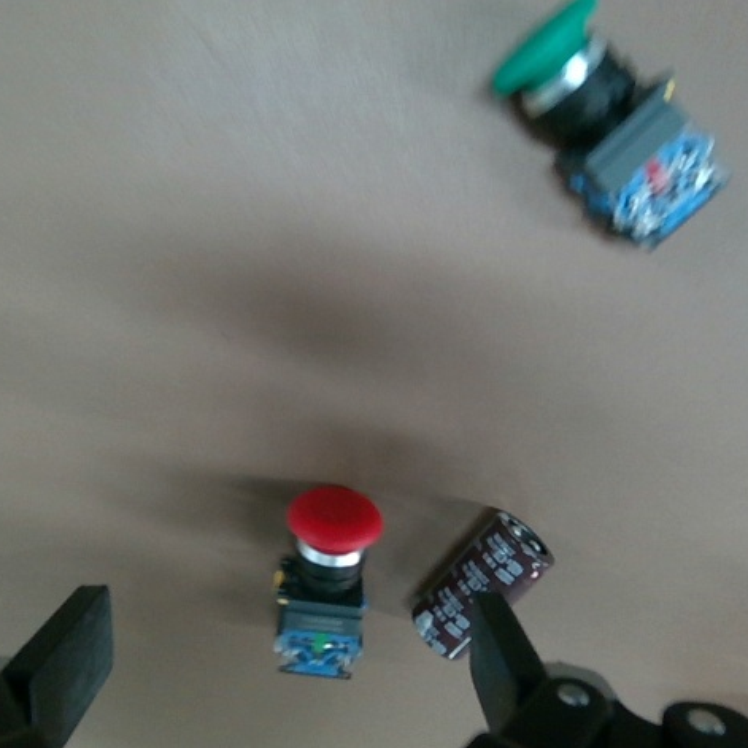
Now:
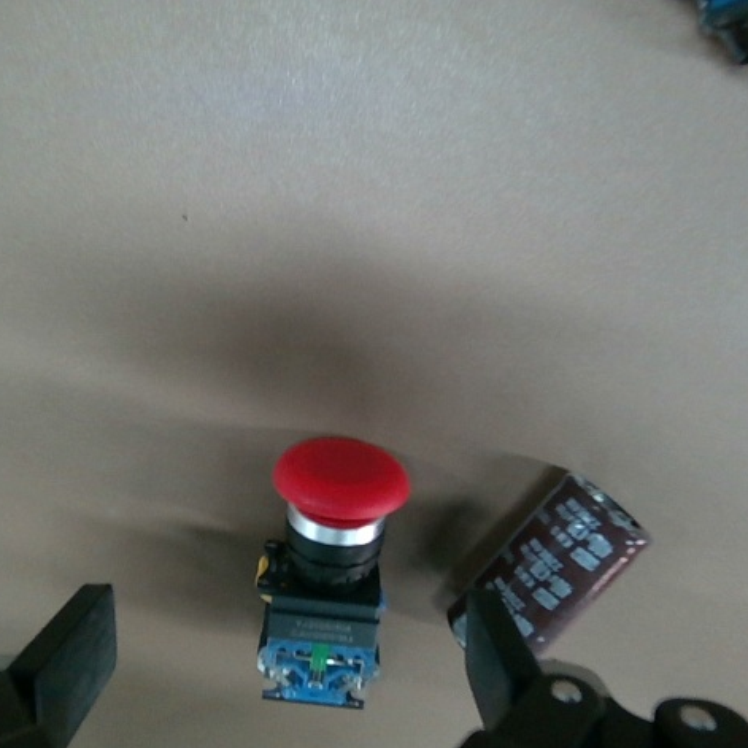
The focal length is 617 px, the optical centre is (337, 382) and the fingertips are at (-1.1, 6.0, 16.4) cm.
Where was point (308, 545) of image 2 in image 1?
[311, 566]
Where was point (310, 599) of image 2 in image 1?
[314, 602]
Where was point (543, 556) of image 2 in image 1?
[477, 573]
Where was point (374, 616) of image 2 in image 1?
[358, 614]
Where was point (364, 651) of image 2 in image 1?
[351, 638]
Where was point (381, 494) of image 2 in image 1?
[363, 531]
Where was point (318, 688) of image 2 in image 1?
[318, 664]
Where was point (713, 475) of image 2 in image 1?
[604, 514]
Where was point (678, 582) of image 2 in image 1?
[580, 589]
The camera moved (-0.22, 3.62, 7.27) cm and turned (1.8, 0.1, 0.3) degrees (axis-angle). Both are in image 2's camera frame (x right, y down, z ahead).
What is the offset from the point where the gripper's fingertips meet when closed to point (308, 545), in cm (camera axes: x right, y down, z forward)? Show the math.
In image 1: (311, 566)
Lens distortion: small
Without the rotation = (311, 566) rotated by (-1.8, -0.1, -0.3) degrees = (311, 587)
Shift in y = 587 - 545 = 42 px
Pixels from centre = 587 - 382 = 205 px
Depth = (focal length * move down - pixels from centre * move ahead) / shift = (617 * 3.62 - 205 * 7.27) / 42 = (2233.54 - 1490.35) / 42 = 743.19 / 42 = 17.7 cm
Right of the camera = (x - centre x) * depth / focal length = (308 - 337) * 17.7 / 617 = -0.8 cm
Down from the camera = (y - centre y) * depth / focal length = (545 - 382) * 17.7 / 617 = 4.7 cm
Offset = (right, down, depth) - fingertips = (-0.8, 4.7, 17.7) - (-1.1, 6.0, 16.4) = (0.3, -1.3, 1.3) cm
Would closing now pinch that exact spot? maybe
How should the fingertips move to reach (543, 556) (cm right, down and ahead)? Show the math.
In image 1: (477, 573)
Lens distortion: small
Without the rotation = (477, 573) rotated by (-1.8, -0.1, -0.3) degrees = (478, 594)
Shift in x = 478 - 543 = -65 px
Pixels from centre = 478 - 337 = 141 px
Depth = (focal length * move right - pixels from centre * move ahead) / shift = (617 * (-0.22) - 141 * 7.27) / (-65) = (-135.74 - 1025.07) / (-65) = -1160.81 / (-65) = 17.9 cm
Right of the camera = (x - centre x) * depth / focal length = (543 - 337) * 17.9 / 617 = 6.0 cm
Down from the camera = (y - centre y) * depth / focal length = (556 - 382) * 17.9 / 617 = 5.0 cm
Offset = (right, down, depth) - fingertips = (6.0, 5.0, 17.9) - (-1.1, 6.0, 16.4) = (7.1, -1.0, 1.5) cm
Would closing now pinch that exact spot? no
